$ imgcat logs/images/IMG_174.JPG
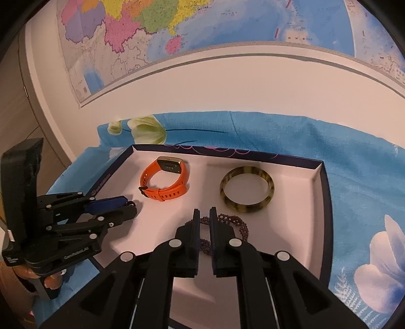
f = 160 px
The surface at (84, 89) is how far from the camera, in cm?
34.5 centimeters

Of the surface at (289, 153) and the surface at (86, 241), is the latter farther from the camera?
No

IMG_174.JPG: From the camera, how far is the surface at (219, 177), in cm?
19.2 centimeters

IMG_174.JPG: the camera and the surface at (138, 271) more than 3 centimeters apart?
Yes

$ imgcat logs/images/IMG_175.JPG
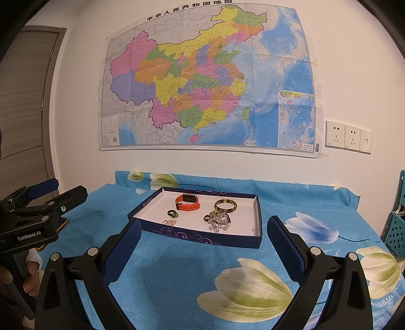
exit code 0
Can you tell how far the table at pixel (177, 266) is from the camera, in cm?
22.8 centimeters

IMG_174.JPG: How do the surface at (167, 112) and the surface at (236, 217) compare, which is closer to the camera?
The surface at (236, 217)

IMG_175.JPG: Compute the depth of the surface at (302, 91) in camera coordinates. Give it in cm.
36.8 centimeters

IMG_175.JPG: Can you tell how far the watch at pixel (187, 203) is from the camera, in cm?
44.0 centimeters

